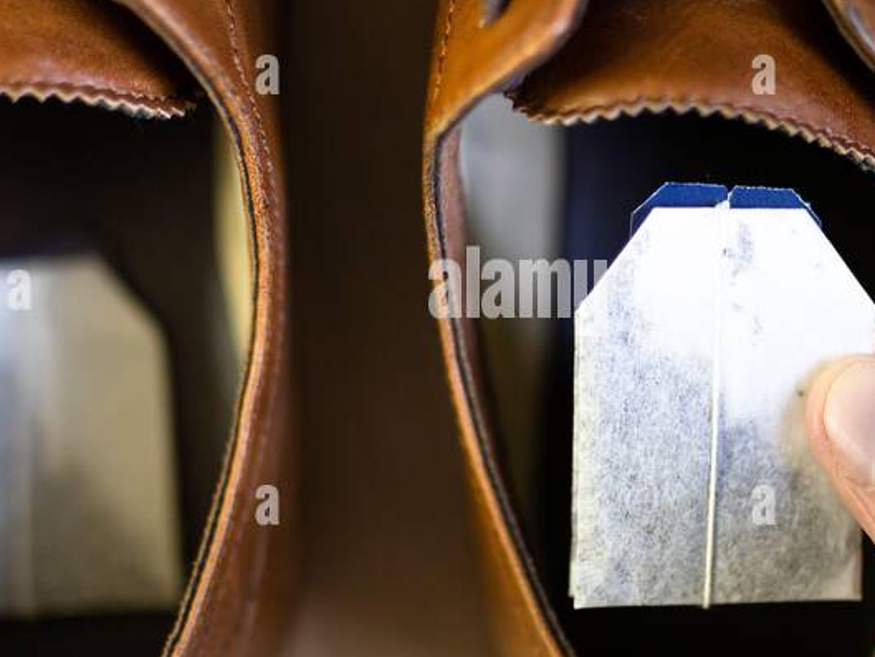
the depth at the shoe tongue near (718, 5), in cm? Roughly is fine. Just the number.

30

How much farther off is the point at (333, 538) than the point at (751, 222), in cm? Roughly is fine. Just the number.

8

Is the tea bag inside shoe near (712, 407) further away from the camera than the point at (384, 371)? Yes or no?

No.

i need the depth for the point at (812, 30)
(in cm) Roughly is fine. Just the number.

30

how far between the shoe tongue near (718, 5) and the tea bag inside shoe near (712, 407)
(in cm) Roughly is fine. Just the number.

6

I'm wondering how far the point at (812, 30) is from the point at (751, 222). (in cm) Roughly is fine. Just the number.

3

